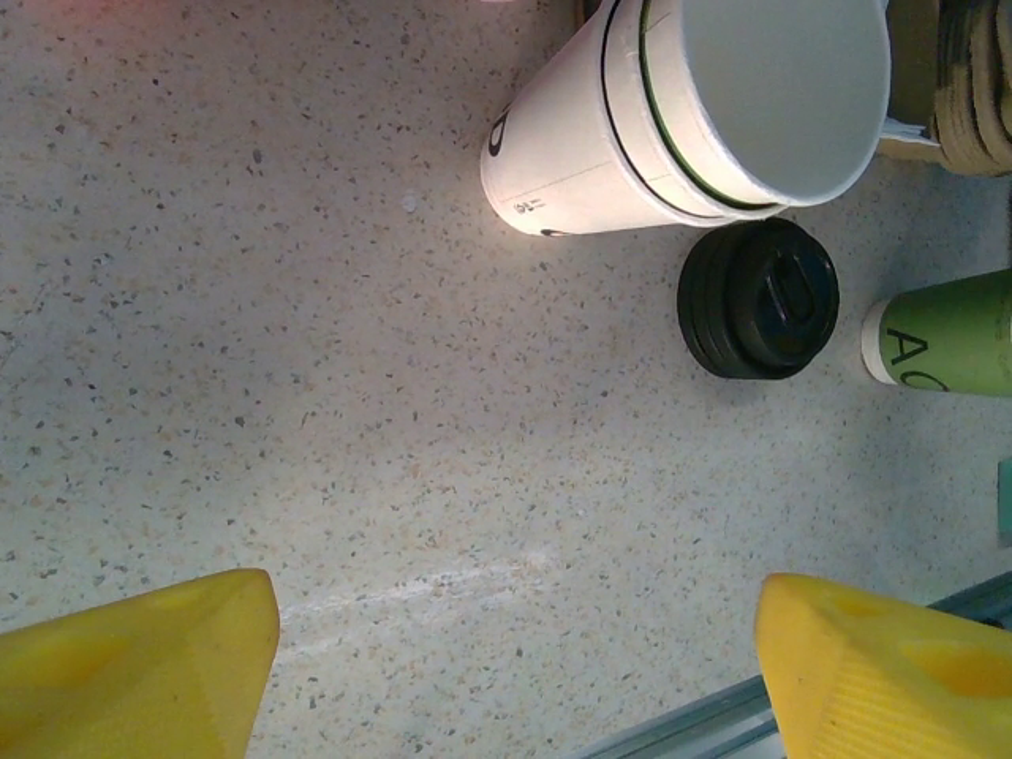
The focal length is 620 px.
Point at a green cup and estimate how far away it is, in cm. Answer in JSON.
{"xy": [943, 336], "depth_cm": 36.9}
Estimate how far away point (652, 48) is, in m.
0.165
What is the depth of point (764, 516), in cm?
38.5
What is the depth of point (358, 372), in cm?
26.5
